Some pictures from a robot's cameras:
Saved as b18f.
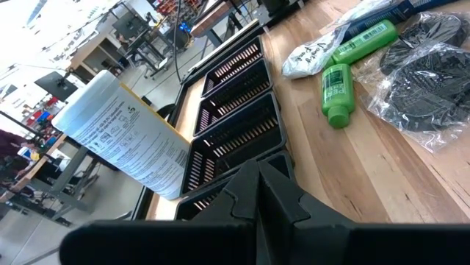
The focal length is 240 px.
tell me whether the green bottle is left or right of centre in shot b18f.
right
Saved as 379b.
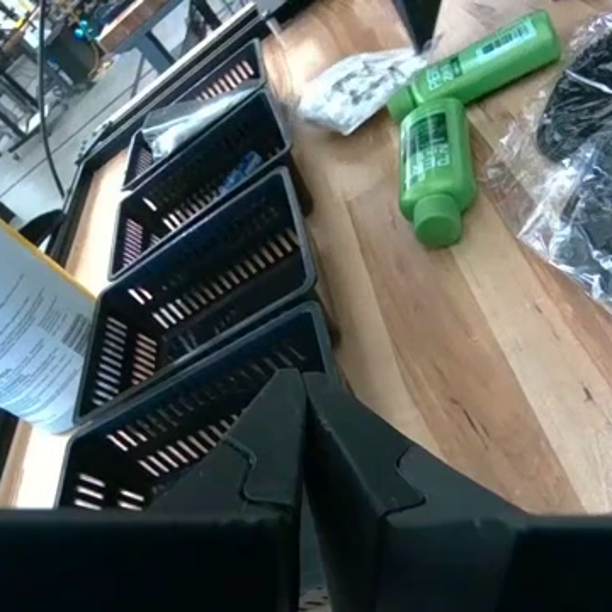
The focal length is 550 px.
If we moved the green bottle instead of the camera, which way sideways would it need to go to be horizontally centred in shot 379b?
left
